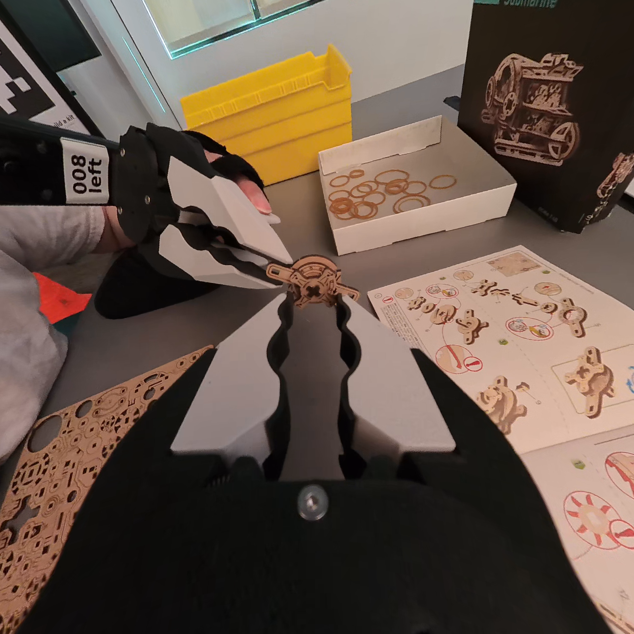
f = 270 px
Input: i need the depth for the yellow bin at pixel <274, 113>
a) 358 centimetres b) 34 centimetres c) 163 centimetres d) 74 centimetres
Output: b
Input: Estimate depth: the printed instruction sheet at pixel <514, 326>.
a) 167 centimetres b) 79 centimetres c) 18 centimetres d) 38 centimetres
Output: c
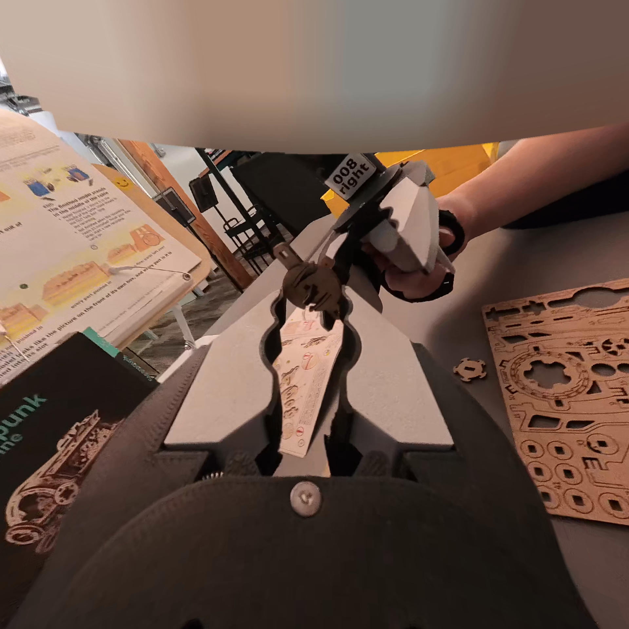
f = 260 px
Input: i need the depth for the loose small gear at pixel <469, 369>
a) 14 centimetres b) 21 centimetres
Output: b
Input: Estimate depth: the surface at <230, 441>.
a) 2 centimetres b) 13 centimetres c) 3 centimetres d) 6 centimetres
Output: d
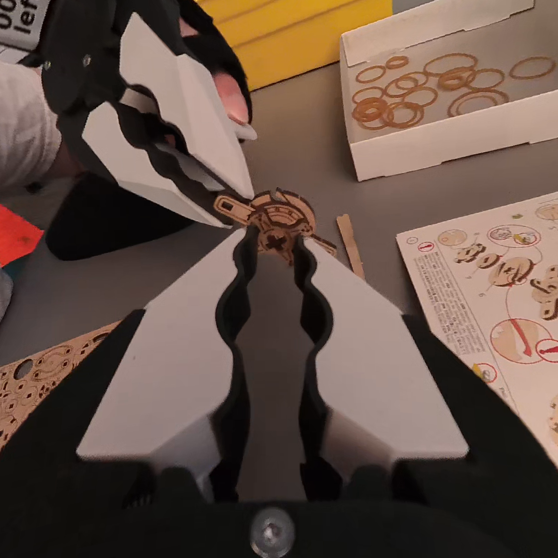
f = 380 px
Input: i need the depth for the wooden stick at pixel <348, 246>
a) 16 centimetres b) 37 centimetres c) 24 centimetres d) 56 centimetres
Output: c
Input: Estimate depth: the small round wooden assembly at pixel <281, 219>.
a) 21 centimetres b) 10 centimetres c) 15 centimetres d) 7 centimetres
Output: c
